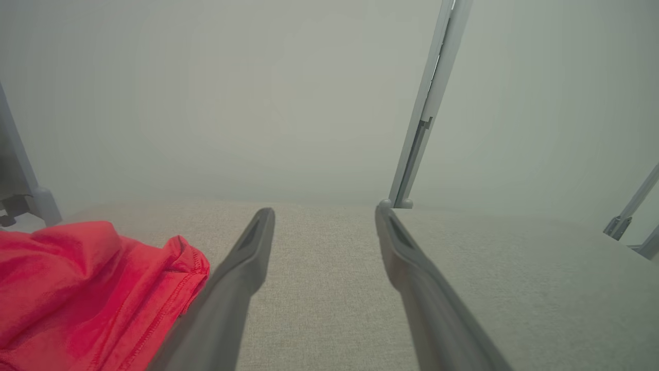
the spot at pixel x=139, y=105 camera depth: 563 millimeters
measured distance the spot at pixel x=502, y=58 to the spot at pixel x=396, y=151: 363 millimeters
range to the spot at pixel x=502, y=58: 645 millimeters
depth of the spot at pixel x=240, y=35: 535 millimeters
camera depth of the spot at pixel x=569, y=134: 778 millimeters
the spot at pixel x=396, y=151 vs the spot at pixel x=209, y=306 nearer: the spot at pixel x=209, y=306
